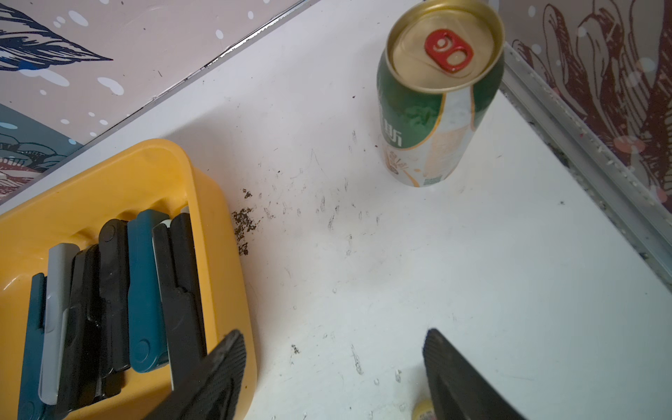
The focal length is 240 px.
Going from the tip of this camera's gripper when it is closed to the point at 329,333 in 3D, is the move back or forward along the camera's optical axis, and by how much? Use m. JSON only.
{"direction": "forward", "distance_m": 0.109}

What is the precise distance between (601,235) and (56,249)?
49.8 centimetres

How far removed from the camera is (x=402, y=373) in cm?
18.5

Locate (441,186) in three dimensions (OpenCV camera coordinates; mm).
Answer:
(96, -17, 212)

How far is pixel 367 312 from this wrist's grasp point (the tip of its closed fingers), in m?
0.114

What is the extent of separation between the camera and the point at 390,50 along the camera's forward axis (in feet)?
0.409

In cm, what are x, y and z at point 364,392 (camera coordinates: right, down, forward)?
(2.4, 13.7, 18.7)

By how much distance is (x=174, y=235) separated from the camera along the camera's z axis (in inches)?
7.89

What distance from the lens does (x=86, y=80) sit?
1.030 feet

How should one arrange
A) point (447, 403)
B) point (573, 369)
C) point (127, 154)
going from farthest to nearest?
point (127, 154) → point (573, 369) → point (447, 403)

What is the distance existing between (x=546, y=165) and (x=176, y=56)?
453 millimetres

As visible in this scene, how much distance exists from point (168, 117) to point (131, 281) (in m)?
0.202

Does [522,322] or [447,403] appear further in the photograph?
[522,322]

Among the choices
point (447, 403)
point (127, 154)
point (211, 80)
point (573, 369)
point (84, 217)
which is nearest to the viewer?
point (447, 403)

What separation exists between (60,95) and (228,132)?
0.246 metres

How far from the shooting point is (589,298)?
0.556 feet

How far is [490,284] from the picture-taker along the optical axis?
0.186 metres

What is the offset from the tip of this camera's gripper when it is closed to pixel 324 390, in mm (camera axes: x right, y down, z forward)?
(-9, 90, 99)

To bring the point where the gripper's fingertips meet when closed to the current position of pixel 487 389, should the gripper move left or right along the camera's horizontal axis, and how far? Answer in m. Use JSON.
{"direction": "right", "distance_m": 0.042}

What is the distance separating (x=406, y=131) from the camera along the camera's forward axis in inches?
5.38

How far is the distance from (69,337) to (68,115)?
29.6 cm

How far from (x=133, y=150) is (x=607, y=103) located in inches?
16.57

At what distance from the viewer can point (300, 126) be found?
264 mm

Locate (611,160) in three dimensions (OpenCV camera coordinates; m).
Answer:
(0.268, -0.042, 0.228)

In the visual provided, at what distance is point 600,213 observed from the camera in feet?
0.592

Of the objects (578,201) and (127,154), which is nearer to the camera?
(578,201)

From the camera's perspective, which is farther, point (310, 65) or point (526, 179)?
point (310, 65)
